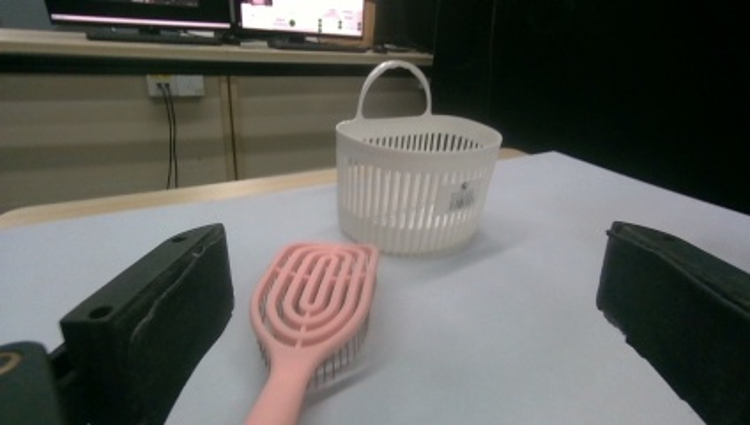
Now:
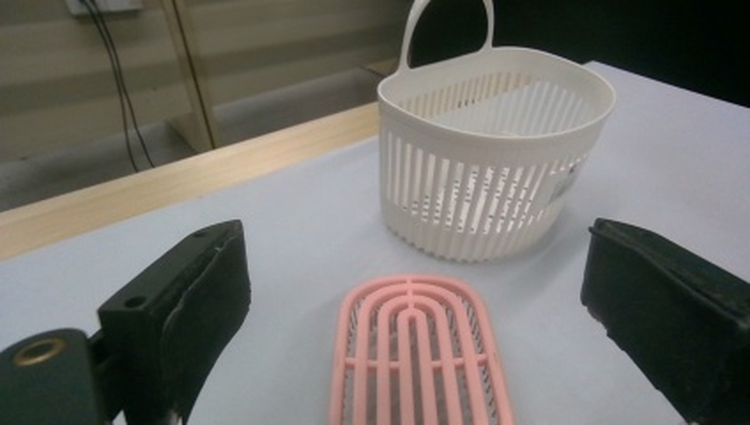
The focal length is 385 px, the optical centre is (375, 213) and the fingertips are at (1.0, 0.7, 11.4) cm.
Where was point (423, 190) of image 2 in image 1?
[364, 195]
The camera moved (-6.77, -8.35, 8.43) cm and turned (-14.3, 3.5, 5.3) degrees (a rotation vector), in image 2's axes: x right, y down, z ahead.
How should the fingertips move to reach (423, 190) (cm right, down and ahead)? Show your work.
Same point in image 1: (364, 195)
Lens distortion: small
Without the rotation = (364, 195) rotated by (14.3, -3.5, -5.3) degrees = (333, 98)
Disparity in y = 98 - 190 = -92 px
Pixels from centre = 98 - 213 = -115 px
Depth = (focal length * move down - pixels from centre * move ahead) / disparity = (385 * (-8.35) - (-115) * 8.43) / (-92) = (-3214.75 - (-969.45)) / (-92) = -2245.3 / (-92) = 24.4 cm
Right of the camera = (x - centre x) * depth / focal length = (423 - 375) * 24.4 / 385 = 3.0 cm
Down from the camera = (y - centre y) * depth / focal length = (190 - 213) * 24.4 / 385 = -1.5 cm
Offset = (right, down, depth) - fingertips = (3.0, -1.5, 24.4) - (1.0, 0.7, 11.4) = (2.0, -2.2, 13.0) cm
Between the fingers? no
